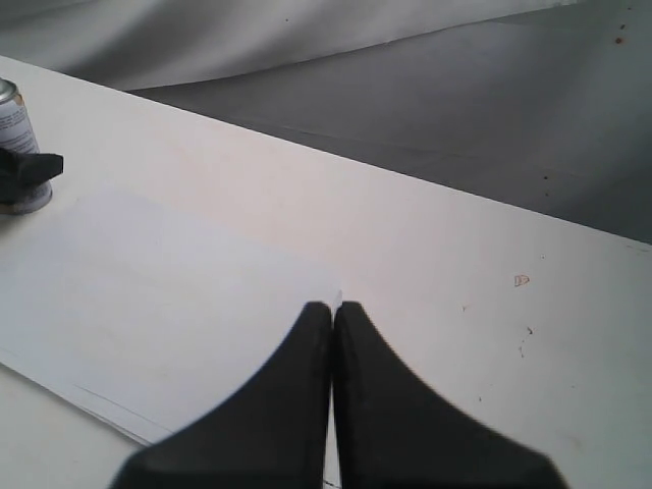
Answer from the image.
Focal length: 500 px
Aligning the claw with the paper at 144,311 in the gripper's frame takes 16.3 cm to the left and 16.1 cm down.
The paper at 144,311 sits 45.9 cm from the camera.
